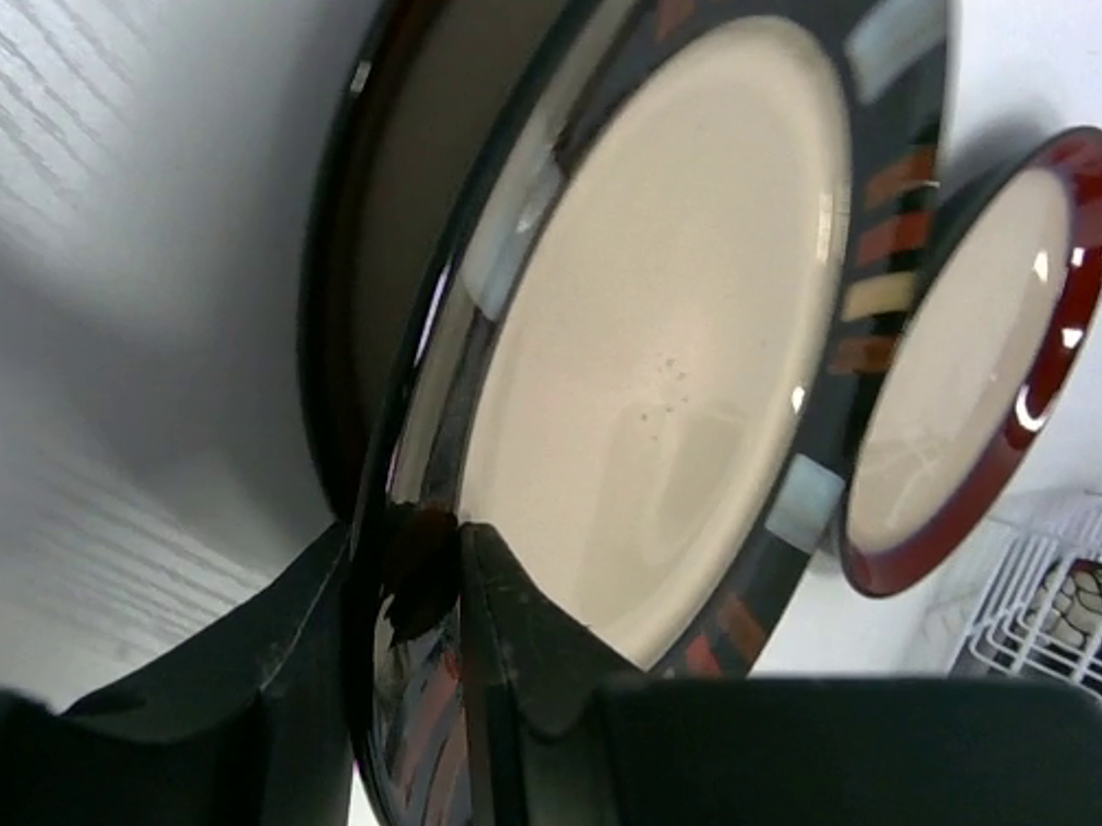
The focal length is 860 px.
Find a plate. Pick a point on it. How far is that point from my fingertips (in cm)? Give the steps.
Where the fingertips would meet: pixel (415, 536), depth ≈ 14.9 cm
Plate: pixel (993, 342), depth ≈ 38.3 cm
Ahead = object depth − fingertip depth = 38.3 − 14.9 = 23.4 cm
Right of the fingertips ≈ 25.2 cm
Down from the fingertips ≈ -6.0 cm
Total distance = √(ahead² + right² + down²) = √(23.4² + 25.2² + (-6.0)²) = 34.9 cm
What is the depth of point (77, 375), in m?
0.15
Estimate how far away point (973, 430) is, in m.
0.41
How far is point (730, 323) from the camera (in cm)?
21.9
